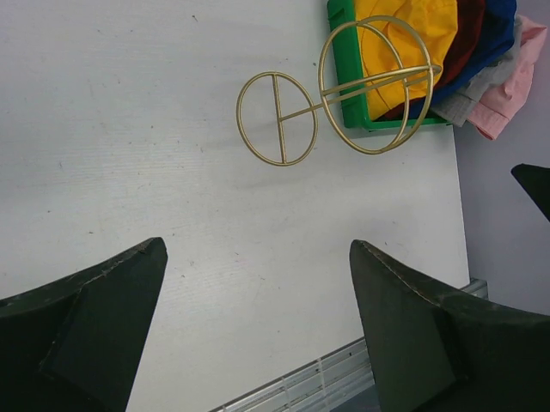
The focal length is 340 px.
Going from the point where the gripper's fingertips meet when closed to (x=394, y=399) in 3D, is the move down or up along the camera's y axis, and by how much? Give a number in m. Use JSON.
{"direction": "down", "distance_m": 0.039}

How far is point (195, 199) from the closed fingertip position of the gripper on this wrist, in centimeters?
31.6

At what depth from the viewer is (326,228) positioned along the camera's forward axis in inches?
22.29

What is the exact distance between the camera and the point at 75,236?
37.7 cm

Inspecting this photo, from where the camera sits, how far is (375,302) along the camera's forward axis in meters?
0.11

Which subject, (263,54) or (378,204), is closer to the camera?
(263,54)

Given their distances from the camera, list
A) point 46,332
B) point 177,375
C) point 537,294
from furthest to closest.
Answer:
point 537,294 → point 177,375 → point 46,332

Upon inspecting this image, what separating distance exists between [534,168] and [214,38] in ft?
1.40

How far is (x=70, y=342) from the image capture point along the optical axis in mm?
81

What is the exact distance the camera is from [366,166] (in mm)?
617

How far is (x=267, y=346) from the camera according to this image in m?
0.50

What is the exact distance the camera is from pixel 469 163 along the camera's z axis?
783 mm

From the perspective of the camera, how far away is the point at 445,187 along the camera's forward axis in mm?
744

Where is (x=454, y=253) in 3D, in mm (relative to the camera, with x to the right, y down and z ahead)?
(419, 100, 757)

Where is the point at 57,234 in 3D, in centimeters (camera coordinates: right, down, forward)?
(-23.3, 2.8, 36.8)

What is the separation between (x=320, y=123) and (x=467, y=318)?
528 mm

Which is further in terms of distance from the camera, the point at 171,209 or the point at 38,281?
the point at 171,209

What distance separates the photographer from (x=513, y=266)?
0.75 metres

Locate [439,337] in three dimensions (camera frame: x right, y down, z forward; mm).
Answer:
(36, 27, 71)

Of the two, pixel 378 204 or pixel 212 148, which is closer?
pixel 212 148

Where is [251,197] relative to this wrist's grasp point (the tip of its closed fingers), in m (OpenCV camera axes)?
(-0.020, -0.033, 0.344)

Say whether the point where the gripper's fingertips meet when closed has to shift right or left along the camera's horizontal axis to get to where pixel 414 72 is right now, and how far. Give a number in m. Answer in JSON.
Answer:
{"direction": "right", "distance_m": 0.142}

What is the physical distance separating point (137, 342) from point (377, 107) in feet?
1.75

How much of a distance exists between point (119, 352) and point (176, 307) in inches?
13.54

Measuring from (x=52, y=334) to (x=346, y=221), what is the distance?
0.55 m

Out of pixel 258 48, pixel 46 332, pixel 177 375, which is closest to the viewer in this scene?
pixel 46 332
